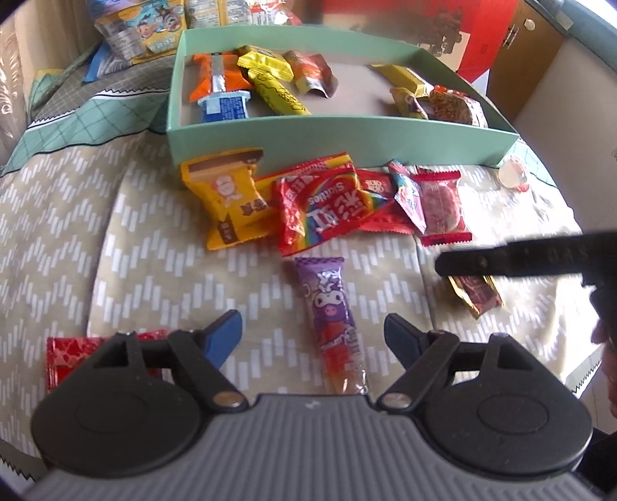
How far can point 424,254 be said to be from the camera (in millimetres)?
215

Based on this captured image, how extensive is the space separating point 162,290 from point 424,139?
24.7cm

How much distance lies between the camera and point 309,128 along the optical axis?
19.2 centimetres

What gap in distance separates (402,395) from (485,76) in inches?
36.14

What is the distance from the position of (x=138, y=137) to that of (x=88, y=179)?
6.2 cm

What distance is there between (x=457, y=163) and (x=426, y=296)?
182mm

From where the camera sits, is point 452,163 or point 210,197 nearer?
point 210,197

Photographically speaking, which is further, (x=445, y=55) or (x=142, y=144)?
(x=445, y=55)

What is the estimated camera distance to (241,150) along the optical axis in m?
0.188

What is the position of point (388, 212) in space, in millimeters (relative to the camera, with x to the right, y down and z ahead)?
(58, -26, 208)

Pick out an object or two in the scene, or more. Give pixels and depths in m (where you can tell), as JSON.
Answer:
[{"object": "yellow pouch", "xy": [227, 204], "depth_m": 0.175}, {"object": "red foil packet", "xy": [73, 352]}, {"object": "small clear jelly cup", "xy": [513, 175]}, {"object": "shallow mint-green cardboard box", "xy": [339, 142], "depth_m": 0.213}, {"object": "purple snack bar", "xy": [335, 327], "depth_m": 0.160}]

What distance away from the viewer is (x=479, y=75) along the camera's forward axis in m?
0.603

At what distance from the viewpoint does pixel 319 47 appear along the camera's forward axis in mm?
344

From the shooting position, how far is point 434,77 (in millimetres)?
373

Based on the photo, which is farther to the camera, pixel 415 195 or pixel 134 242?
pixel 415 195

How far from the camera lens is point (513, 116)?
1.018 meters

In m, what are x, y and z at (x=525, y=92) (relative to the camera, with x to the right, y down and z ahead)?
(0.966, -0.701, 0.880)

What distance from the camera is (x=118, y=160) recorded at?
20.6cm
